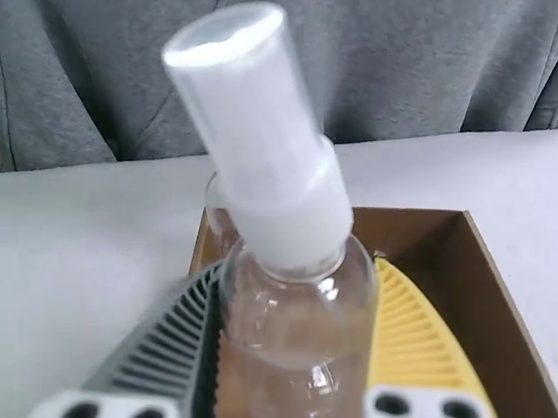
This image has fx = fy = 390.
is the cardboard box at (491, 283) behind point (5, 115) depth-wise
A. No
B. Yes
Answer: A
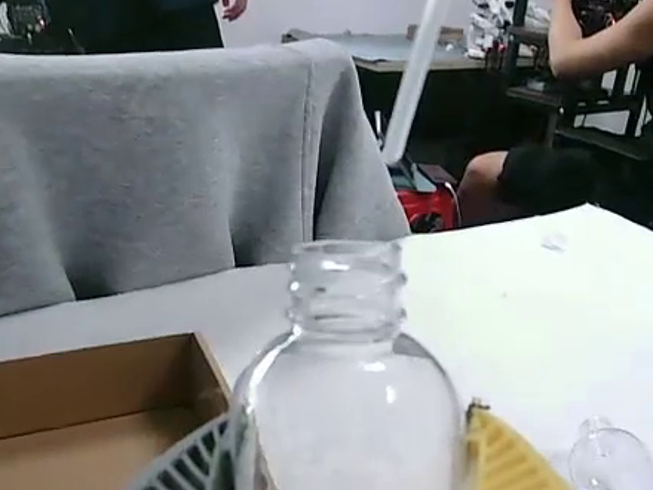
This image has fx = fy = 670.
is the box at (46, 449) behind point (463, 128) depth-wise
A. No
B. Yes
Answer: A
